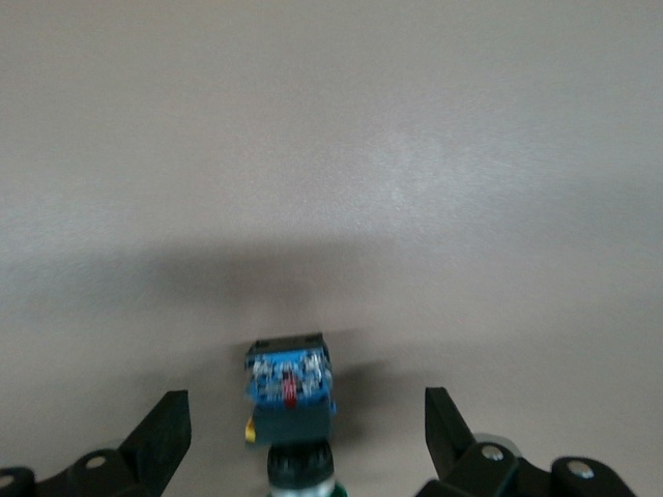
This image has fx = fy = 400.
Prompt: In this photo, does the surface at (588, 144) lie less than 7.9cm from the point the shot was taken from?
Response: no

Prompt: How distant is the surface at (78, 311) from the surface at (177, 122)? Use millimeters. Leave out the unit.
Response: 101

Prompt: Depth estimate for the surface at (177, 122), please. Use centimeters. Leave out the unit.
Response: 18.5

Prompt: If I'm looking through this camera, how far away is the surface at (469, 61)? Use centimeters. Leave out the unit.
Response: 18.5

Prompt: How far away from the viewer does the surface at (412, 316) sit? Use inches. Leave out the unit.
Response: 7.5

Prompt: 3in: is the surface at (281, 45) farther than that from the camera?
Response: yes

